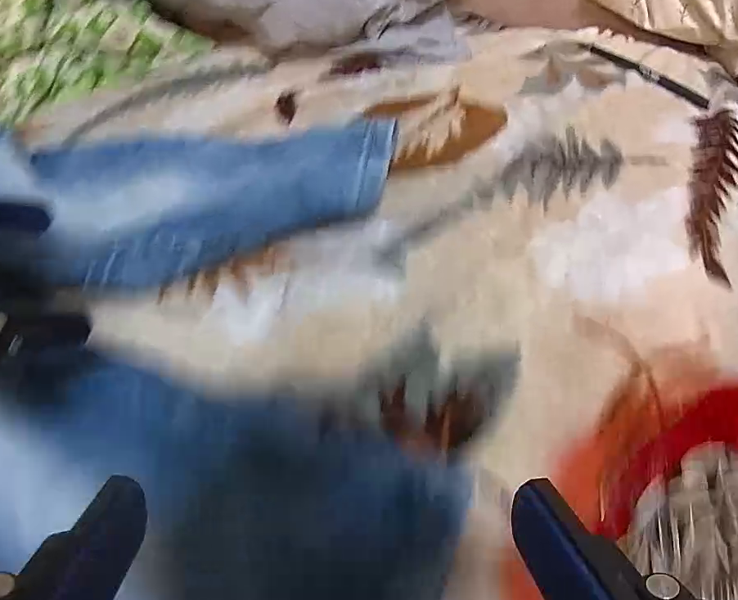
The green patterned cloth @ x=22, y=8 or the point at x=589, y=577, farther from camera?
The green patterned cloth @ x=22, y=8.
Answer this for the image: the point at x=603, y=503 closer to the camera than the point at x=146, y=127?
Yes.
Tell me: the point at x=632, y=336 or the point at x=695, y=488, which is nearer the camera?
The point at x=695, y=488.
What depth would a depth sensor at the camera report for the point at x=179, y=551?
~18.6 cm.
The green patterned cloth @ x=22, y=8 and the point at x=695, y=488: distance?
~76.6 cm.
I need the actual distance from the point at x=632, y=336 to the point at x=603, y=503, not the on-screen one.
~9.4 cm.
